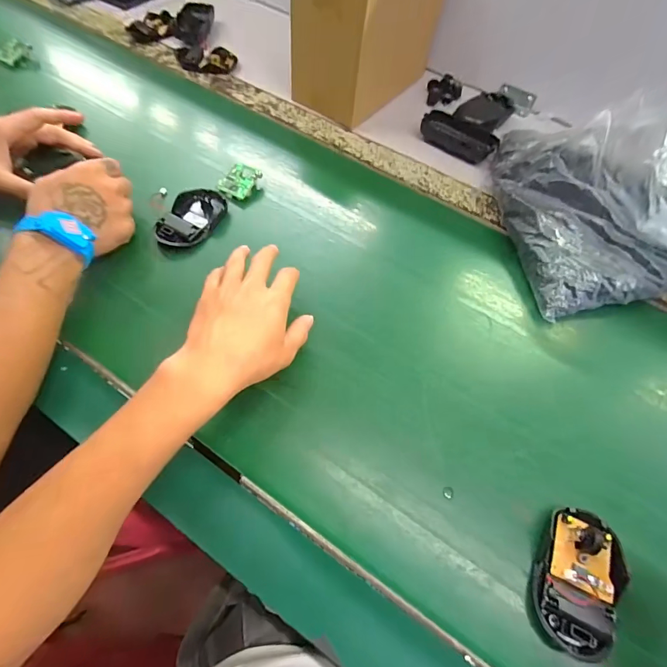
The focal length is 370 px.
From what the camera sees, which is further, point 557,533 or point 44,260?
point 44,260

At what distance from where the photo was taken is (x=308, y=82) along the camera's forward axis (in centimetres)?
53.4

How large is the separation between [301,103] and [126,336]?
43.5 centimetres

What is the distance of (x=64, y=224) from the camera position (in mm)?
336

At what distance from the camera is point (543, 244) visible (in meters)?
0.40

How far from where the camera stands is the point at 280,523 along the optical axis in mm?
293

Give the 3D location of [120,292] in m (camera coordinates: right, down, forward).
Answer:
(-0.224, -0.043, 0.387)

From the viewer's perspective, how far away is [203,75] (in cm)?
59.0

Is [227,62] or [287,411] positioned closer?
[287,411]

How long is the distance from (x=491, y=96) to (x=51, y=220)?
622 mm

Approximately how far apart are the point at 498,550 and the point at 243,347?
0.26 meters

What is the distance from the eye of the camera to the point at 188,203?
1.473 feet

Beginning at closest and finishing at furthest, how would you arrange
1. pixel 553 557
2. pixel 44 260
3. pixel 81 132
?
pixel 553 557
pixel 44 260
pixel 81 132

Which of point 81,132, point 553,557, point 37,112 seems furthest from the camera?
point 81,132

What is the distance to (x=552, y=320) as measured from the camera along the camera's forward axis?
396mm

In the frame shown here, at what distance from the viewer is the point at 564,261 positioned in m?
0.39

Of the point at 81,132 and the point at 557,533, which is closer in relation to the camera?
the point at 557,533

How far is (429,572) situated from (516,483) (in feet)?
0.35

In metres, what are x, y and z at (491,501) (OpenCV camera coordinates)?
(0.133, 0.141, 0.309)

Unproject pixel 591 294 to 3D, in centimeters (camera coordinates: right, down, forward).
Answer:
(27.1, -4.2, 38.6)

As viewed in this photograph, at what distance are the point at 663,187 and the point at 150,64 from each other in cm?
72.0

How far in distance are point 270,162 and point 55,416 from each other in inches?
15.34

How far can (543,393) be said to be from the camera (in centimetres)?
36.3
